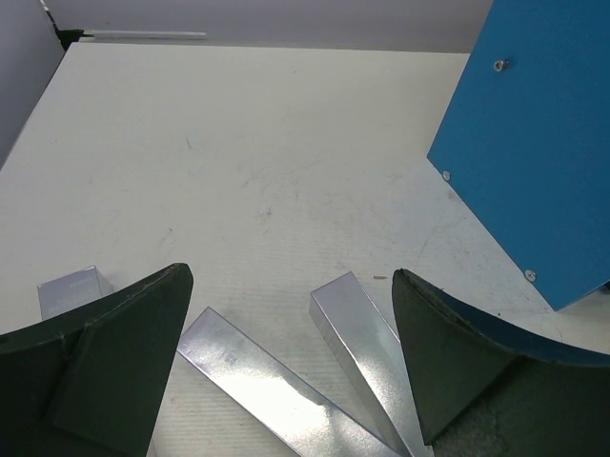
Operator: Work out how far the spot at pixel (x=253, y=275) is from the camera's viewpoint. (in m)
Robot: 0.335 m.
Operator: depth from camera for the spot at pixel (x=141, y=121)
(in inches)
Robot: 17.2 in.
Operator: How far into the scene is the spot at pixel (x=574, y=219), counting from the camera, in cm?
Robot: 27.6 cm.
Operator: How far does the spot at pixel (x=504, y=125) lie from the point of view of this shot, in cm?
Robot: 30.5 cm.
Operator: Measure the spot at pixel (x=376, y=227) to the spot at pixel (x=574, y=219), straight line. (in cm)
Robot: 15.9 cm.
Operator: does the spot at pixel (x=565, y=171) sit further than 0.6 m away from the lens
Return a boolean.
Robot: False
